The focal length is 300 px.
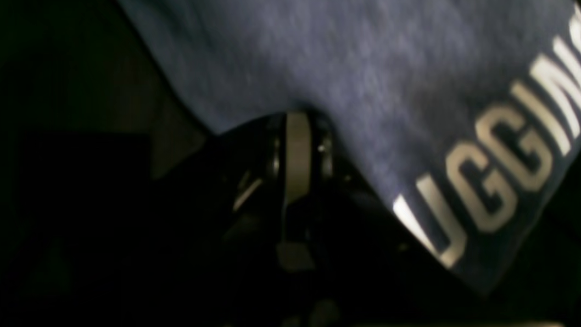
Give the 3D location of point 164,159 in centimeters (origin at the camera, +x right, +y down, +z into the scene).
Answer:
(-4.8, -0.2, 11.4)

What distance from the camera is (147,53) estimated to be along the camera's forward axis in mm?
121

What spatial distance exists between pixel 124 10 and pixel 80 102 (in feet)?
0.137

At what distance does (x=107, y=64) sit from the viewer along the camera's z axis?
0.113m

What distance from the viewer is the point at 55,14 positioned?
0.110 meters

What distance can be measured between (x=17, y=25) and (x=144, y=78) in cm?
4.5

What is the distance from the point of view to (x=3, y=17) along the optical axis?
104 mm

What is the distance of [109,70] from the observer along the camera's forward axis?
4.42 inches

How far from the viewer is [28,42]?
10.5 cm

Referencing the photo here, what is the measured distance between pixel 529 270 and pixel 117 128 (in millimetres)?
215

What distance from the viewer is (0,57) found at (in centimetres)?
10.2

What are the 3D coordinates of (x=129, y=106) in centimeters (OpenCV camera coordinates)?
(-6.1, -2.2, 11.3)

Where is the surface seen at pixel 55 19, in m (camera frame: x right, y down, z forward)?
(-0.087, -0.053, 0.109)

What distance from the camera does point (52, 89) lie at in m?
0.105

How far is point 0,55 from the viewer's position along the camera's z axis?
10.2cm

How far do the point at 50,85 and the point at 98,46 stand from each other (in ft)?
0.071

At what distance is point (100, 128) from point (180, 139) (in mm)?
27

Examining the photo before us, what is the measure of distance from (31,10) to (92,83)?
0.034 metres
